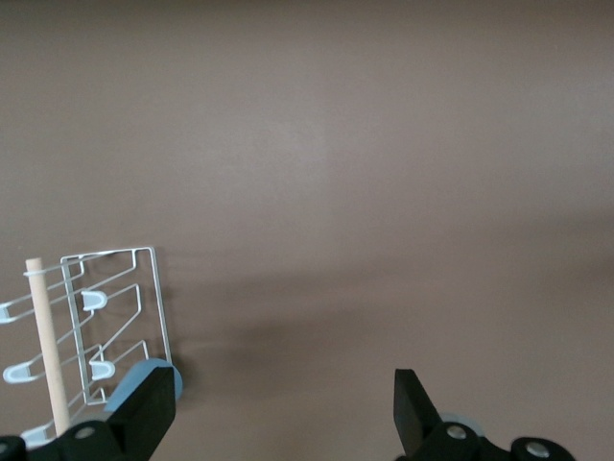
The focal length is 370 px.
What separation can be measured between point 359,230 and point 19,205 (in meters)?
0.504

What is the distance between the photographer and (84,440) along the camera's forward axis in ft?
0.340

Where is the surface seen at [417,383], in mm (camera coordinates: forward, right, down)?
(149, 44, 60)

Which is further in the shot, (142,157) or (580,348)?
(580,348)

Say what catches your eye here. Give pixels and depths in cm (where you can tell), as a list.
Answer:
- cup (135,378)
- rack (116,307): 57.1 cm

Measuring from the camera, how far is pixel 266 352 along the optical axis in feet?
1.919

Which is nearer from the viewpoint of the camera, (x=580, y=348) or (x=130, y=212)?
(x=130, y=212)

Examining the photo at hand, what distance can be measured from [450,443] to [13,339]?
67.7 centimetres

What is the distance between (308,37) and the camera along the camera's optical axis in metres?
0.537

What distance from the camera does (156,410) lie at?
133 mm

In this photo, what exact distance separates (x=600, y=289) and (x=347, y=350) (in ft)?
1.401

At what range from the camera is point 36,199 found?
1.770 ft

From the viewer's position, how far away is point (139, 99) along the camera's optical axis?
530mm

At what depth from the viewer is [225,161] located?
0.547m

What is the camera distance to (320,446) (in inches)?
23.92

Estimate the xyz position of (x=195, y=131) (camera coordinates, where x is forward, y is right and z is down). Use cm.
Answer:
(53.9, -16.7, -15.1)

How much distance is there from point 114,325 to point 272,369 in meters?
0.255

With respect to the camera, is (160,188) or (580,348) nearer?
(160,188)
